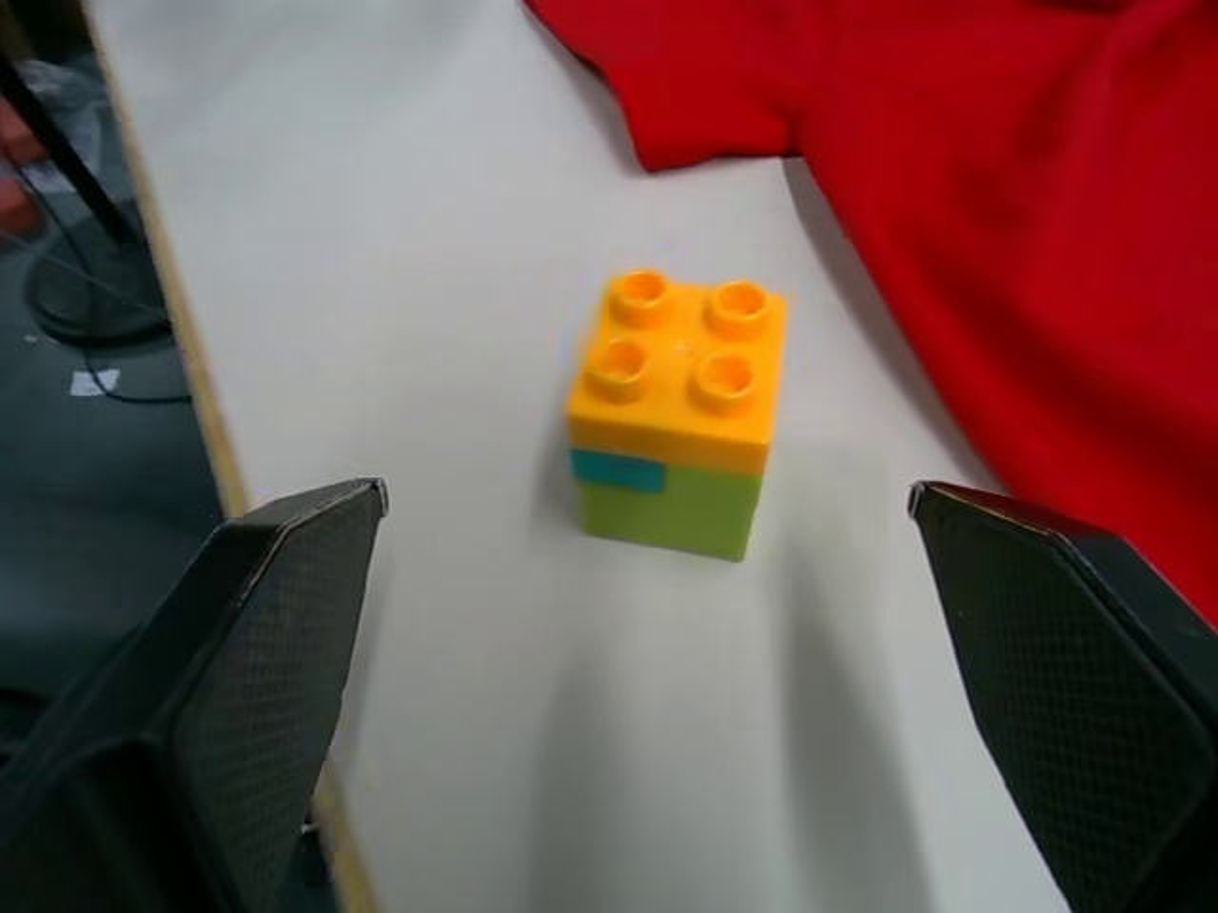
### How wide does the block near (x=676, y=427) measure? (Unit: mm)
29 mm

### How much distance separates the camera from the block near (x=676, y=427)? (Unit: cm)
11.0 cm

